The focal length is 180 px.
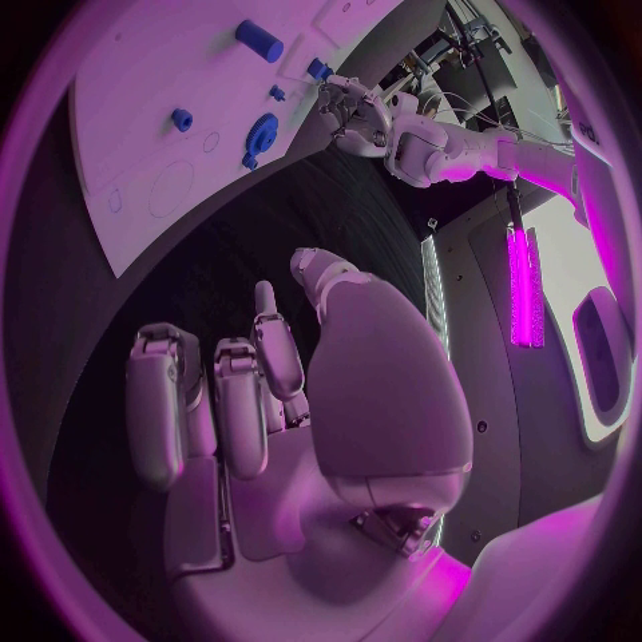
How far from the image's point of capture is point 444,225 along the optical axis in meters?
2.42

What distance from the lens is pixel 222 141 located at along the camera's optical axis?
16.1 cm

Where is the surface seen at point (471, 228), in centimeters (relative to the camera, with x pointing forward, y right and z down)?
(196.6, 231.2, -110.8)

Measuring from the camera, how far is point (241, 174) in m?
0.27

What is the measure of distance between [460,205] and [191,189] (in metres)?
3.49

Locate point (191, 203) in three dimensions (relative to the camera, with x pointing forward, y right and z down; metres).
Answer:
(0.196, -0.174, -0.131)

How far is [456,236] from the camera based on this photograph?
2.14 metres

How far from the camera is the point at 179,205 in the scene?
173mm

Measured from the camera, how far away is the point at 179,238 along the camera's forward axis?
0.778 feet

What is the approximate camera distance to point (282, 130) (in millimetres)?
262

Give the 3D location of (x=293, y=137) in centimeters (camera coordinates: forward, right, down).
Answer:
(32.0, -5.0, -32.6)

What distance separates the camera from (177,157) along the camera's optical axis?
0.12 meters

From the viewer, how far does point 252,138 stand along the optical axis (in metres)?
0.20
